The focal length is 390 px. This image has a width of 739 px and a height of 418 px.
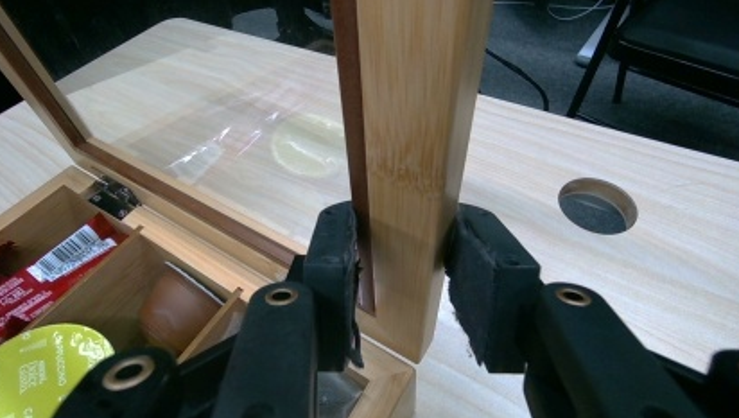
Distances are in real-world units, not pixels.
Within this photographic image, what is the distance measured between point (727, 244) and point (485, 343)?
258mm

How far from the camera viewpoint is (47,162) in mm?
348

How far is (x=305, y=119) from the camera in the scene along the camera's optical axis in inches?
13.92

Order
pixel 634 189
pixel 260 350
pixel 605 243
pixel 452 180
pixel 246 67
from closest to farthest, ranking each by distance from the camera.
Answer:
1. pixel 260 350
2. pixel 452 180
3. pixel 605 243
4. pixel 634 189
5. pixel 246 67

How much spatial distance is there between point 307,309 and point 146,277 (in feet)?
0.58

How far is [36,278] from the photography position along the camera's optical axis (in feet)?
0.64

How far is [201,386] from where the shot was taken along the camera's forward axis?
6.2 centimetres

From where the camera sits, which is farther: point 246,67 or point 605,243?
point 246,67

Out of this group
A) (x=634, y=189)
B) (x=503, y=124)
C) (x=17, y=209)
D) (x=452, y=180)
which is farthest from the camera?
(x=503, y=124)

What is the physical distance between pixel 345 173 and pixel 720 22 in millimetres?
895

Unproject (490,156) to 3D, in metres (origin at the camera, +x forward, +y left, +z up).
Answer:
(0.306, -0.095, 0.041)

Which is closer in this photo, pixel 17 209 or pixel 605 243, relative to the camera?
pixel 17 209

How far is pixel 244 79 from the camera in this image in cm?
40.2

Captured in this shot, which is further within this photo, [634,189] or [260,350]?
[634,189]

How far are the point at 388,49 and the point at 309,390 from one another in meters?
0.05

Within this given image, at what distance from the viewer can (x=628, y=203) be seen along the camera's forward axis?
10.63 inches

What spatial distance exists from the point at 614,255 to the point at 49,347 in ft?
0.98

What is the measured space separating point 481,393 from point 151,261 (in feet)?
0.61

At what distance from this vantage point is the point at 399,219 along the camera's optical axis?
8.7 cm

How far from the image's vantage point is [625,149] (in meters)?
0.30

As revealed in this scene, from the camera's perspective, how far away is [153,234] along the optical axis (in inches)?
7.47

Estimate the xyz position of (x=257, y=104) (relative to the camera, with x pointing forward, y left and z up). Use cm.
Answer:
(37.4, 10.8, 10.0)

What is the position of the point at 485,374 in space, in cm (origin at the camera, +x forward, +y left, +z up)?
(20.7, -6.2, -8.8)
